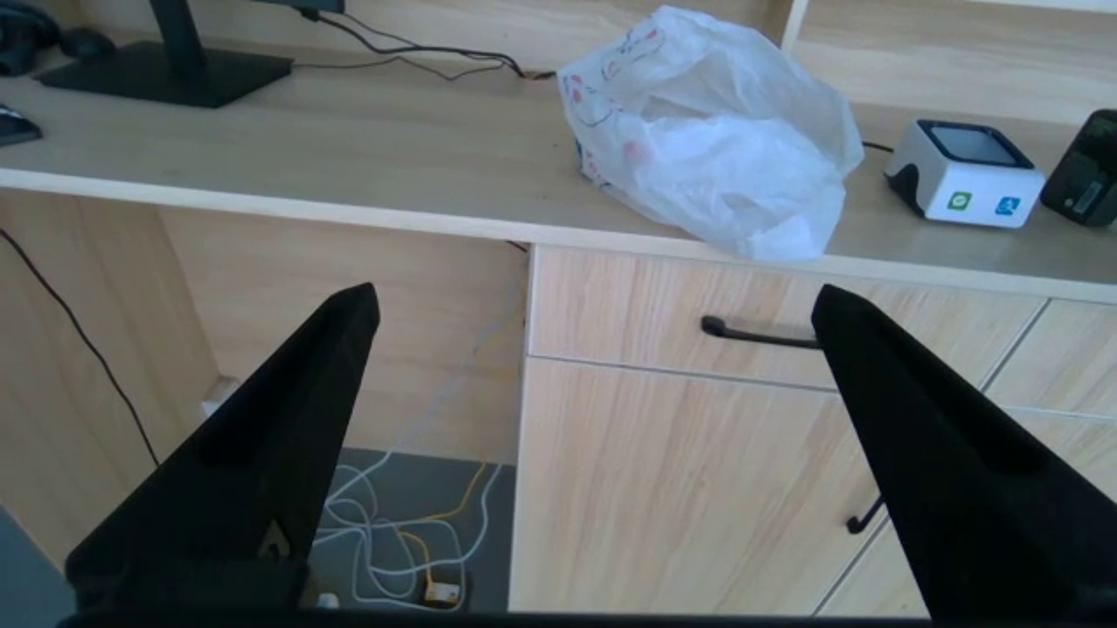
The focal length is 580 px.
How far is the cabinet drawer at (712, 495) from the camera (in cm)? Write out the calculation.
True size ≈ 41.4 cm
Opposite edges: (517, 483), (868, 506)
Size in the image = √((868 - 517)² + (506 - 483)²) = 352 px
Distance from the camera = focal length · true size / size in the image = 580 · 41.4 / 352 = 68.2 cm
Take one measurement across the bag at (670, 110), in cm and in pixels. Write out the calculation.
True size ≈ 25.7 cm
Opposite edges: (565, 66), (842, 183)
Size in the image = √((842 - 565)² + (183 - 66)²) = 301 px
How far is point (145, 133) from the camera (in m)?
0.562
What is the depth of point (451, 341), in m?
1.156
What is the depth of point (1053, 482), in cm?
7.8
